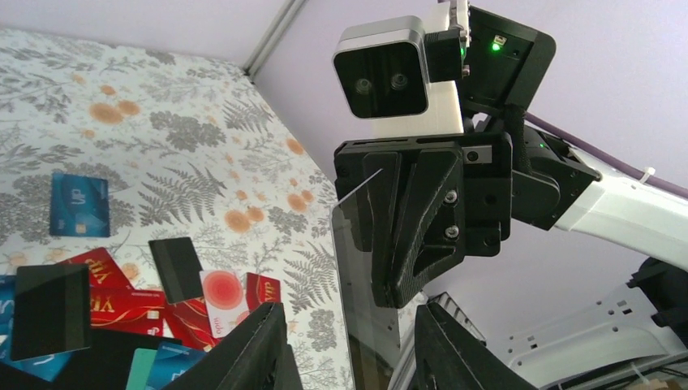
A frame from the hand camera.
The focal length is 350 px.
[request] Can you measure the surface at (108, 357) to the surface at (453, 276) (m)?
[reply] Close to 0.660 metres.
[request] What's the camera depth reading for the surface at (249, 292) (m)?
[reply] Close to 0.467 metres.
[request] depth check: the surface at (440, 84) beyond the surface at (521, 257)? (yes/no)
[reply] No.
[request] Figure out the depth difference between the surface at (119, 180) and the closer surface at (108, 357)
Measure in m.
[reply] Depth difference is 0.121 metres.
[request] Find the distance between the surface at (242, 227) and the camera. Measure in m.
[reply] It's 0.530 metres away.
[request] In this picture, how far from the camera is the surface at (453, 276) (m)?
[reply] Somewhere near 0.789 metres.
